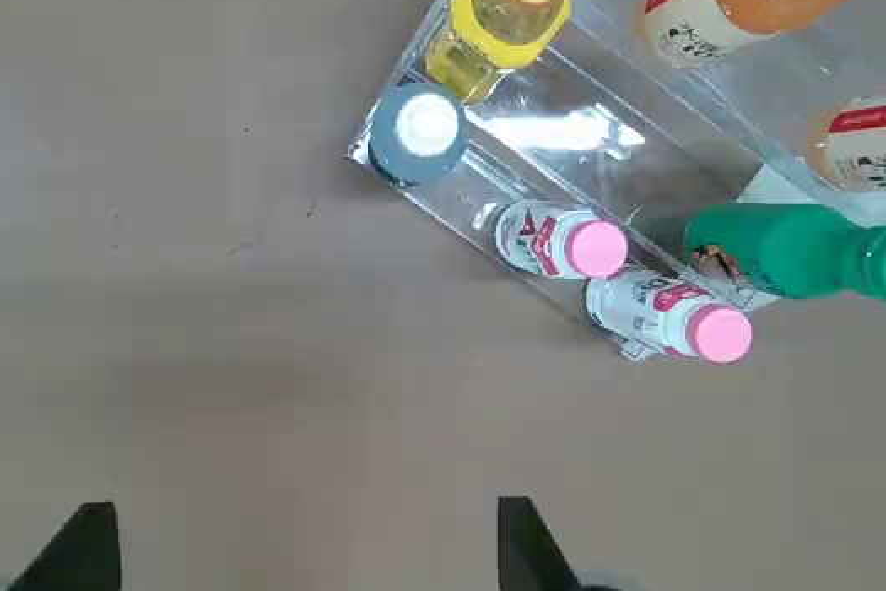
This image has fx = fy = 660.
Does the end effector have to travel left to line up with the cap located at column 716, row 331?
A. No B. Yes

A.

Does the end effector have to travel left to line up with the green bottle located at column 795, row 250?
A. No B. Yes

A.

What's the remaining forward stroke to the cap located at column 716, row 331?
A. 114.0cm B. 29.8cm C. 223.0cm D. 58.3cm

B.

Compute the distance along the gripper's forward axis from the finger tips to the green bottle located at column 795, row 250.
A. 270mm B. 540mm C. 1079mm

A.

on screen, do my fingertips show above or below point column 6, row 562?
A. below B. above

B.

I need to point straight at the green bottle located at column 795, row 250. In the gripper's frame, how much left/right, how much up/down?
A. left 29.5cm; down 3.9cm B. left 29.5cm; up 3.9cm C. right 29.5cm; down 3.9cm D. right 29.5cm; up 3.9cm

D.

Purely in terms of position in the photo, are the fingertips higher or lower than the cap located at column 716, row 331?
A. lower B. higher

A.

